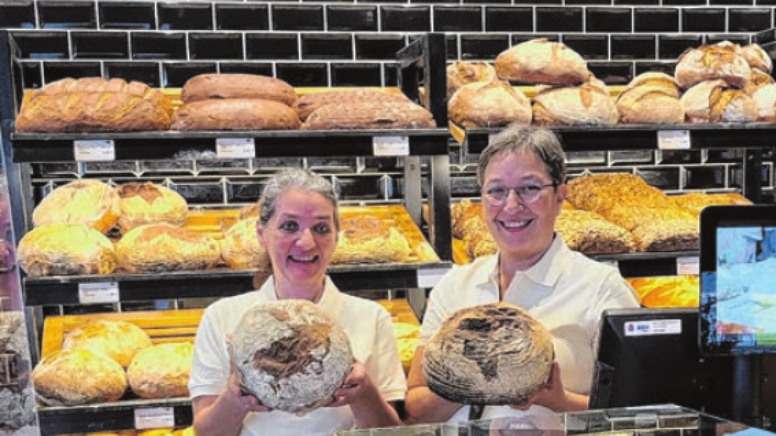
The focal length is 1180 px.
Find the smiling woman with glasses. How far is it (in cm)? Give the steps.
Pixel: (527, 277)
Endpoints: (517, 412), (536, 128)
Size in pixels = √((536 − 517)² + (412 − 128)²) = 285 px
Actual size ≈ 64.0 cm
Distance = focal length × actual size / size in pixels = 1180 × 64.0 / 285 = 265.0 cm
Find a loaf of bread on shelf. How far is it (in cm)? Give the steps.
Pixel: (92, 107)
Endpoints: (19, 109), (170, 106)
Size in pixels = √((170 − 19)² + (109 − 106)²) = 151 px
Actual size ≈ 39.5 cm
Distance = focal length × actual size / size in pixels = 1180 × 39.5 / 151 = 308.7 cm
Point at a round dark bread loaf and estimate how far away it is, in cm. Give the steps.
Pixel: (291, 355)
Endpoints: (235, 328), (343, 380)
Size in pixels = √((343 − 235)² + (380 − 328)²) = 120 px
Actual size ≈ 22.9 cm
Distance = focal length × actual size / size in pixels = 1180 × 22.9 / 120 = 225.2 cm
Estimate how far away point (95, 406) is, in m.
3.059
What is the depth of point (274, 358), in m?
2.250
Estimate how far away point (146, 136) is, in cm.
311.2
